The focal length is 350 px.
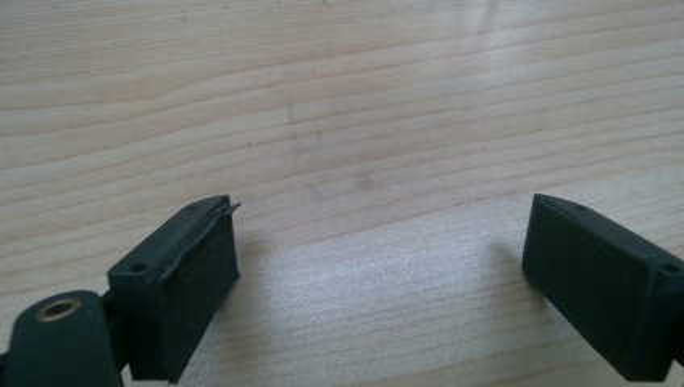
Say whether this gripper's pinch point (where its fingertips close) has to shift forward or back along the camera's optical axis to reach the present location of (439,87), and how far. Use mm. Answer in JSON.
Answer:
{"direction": "forward", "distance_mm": 27}

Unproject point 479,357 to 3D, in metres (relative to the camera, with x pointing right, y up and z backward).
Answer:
(0.038, -0.046, -0.097)

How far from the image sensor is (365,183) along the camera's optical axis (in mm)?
122

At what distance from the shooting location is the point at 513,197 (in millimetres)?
119

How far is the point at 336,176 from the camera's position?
4.85 inches

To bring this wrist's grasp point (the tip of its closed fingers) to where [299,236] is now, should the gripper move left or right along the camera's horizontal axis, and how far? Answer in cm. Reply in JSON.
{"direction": "left", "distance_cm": 2.3}

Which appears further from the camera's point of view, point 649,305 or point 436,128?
point 436,128

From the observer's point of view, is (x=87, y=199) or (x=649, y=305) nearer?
(x=649, y=305)

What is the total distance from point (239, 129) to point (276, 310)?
0.07 m

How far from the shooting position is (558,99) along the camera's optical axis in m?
0.14

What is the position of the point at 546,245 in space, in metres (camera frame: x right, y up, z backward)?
(0.049, -0.013, -0.084)

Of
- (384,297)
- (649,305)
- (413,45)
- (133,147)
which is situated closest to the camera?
(649,305)

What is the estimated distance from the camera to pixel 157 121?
0.441ft

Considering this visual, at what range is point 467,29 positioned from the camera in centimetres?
15.4

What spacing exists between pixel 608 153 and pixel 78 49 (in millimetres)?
220

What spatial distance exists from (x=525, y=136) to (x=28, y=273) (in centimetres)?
17.4

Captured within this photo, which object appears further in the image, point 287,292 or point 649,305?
point 287,292

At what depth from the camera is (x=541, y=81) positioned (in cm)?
14.1

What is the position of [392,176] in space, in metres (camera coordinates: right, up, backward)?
(0.018, 0.006, -0.123)

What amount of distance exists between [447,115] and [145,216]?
0.11 m

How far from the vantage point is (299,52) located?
0.15 meters

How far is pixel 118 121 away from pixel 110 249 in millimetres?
52

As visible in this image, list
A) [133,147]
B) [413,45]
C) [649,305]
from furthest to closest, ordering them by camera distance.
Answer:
[413,45], [133,147], [649,305]

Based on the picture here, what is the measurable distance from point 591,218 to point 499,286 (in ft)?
0.13

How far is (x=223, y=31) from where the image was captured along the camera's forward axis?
15.6cm

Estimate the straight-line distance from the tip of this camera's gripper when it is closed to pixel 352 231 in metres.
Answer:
0.008

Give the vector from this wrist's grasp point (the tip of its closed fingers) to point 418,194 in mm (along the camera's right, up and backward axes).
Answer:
(17, 7, -6)
